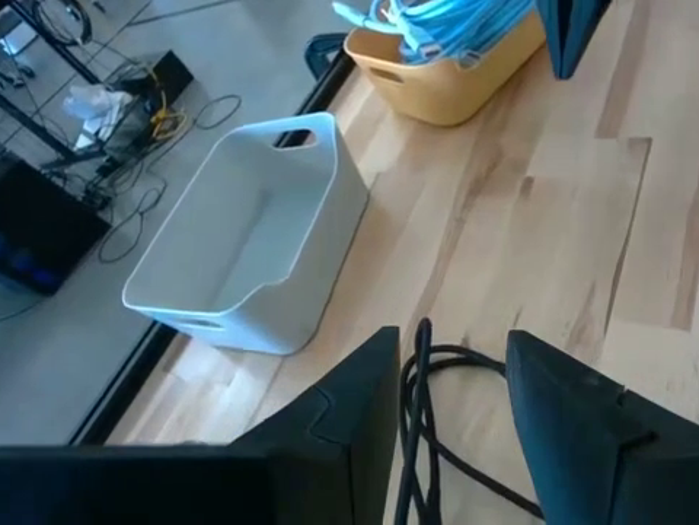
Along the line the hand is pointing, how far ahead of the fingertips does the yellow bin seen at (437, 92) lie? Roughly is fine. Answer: 0.34 meters
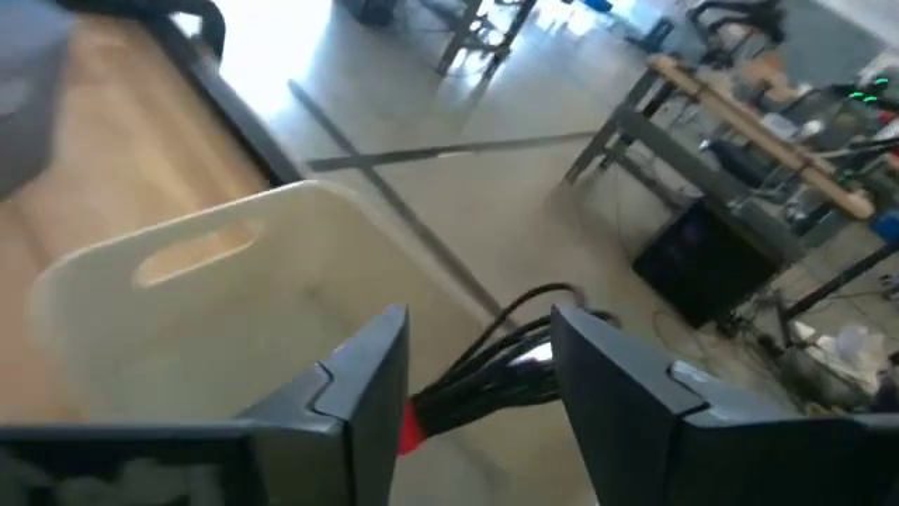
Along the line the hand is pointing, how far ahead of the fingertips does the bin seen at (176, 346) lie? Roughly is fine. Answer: 0.08 meters
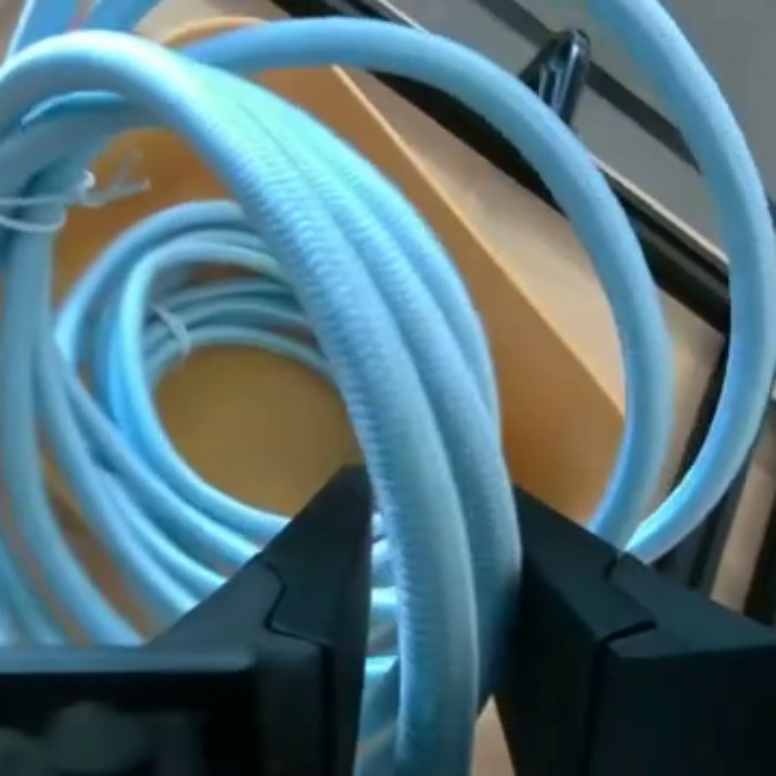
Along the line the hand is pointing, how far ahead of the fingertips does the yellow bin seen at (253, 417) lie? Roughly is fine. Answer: 0.14 meters
